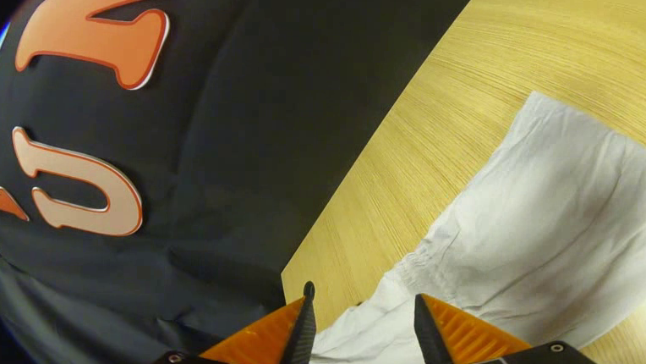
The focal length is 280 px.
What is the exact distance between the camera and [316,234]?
2.005 ft

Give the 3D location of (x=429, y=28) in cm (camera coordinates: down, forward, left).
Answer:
(-28.7, 34.9, -16.4)

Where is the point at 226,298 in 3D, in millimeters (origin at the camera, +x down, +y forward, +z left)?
(367, 665, 283)

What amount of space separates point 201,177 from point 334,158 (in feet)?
0.80

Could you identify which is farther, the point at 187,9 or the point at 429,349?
the point at 187,9

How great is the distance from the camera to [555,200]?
0.578 feet

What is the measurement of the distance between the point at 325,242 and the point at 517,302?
0.43m

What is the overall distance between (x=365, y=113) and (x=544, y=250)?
36.3 centimetres

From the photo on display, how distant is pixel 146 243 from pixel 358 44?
580 millimetres

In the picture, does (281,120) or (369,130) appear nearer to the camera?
(281,120)

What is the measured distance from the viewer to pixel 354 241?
1.537ft

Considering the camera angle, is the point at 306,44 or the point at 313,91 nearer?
the point at 306,44

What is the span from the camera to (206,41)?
269 mm

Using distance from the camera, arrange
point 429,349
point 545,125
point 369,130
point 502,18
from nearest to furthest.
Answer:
point 429,349, point 545,125, point 502,18, point 369,130

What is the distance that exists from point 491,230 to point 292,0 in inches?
15.13

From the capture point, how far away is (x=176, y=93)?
12.00 inches

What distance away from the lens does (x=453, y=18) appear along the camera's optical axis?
345mm

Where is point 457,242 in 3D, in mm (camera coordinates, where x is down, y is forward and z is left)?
(78, 271, -150)

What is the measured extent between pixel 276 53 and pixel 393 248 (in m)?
0.35

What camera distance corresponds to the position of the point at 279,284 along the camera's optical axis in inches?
29.47

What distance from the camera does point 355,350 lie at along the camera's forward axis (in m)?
0.34

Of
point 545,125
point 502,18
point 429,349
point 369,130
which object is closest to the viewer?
point 429,349

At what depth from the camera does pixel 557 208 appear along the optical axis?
0.17 meters
